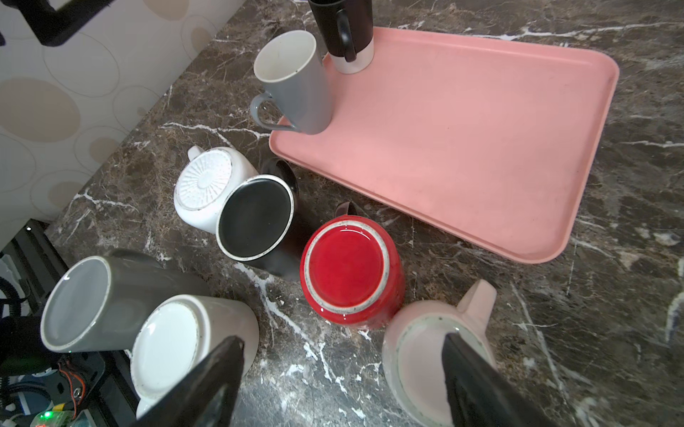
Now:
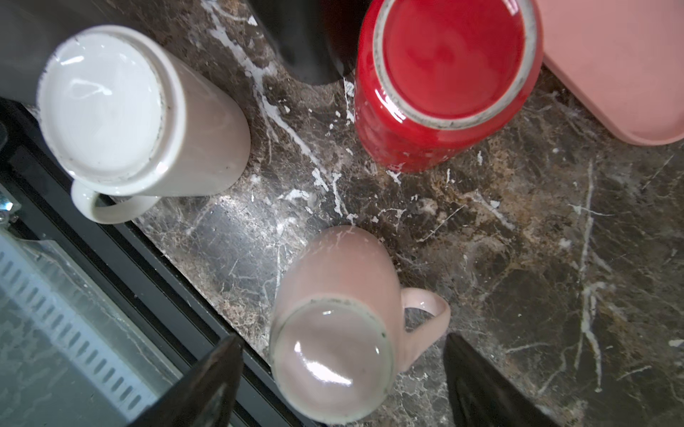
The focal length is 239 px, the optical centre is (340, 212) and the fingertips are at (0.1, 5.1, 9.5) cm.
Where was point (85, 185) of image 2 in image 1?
[146, 402]
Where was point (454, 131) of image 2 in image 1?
[359, 313]
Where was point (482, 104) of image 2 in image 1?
[370, 292]
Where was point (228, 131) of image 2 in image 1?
[243, 331]
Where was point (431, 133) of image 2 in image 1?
[347, 317]
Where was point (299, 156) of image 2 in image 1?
[293, 335]
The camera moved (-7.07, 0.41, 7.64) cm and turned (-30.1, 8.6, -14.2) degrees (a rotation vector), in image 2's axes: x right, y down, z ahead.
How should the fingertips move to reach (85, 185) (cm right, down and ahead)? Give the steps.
Same point in image 1: (146, 402)
Lens distortion: small, but non-square pixels can throw off triangulation
Estimated depth ≈ 13.9 cm
Right of the camera ≈ -14.9 cm
Down from the camera ≈ -1.4 cm
From the fingertips = (right, down, depth) - fingertips = (-14.9, -1.4, 13.9) - (0.1, 5.1, 9.5) = (-15.0, -6.5, 4.4) cm
Is that point where the fingertips would close? no
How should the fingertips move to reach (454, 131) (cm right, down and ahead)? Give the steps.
Same point in image 1: (359, 313)
Lens distortion: small
Without the rotation = (359, 313) rotated by (30.1, -8.6, 14.2) degrees = (314, 180)
Disparity in x = 314 - 454 = -140 px
Pixels from centre = 314 - 340 = -26 px
Depth = (focal length × move right - pixels from centre × move ahead) / disparity = (239 × (-7.07) - (-26) × 7.64) / (-140) = (-1689.73 - (-198.64)) / (-140) = -1491.09 / (-140) = 10.7 cm
Right of the camera ≈ 5.0 cm
Down from the camera ≈ -3.3 cm
From the fingertips = (right, down, depth) - fingertips = (5.0, -3.3, 10.7) - (0.1, 5.1, 9.5) = (4.9, -8.4, 1.2) cm
Is that point where the fingertips would close? no
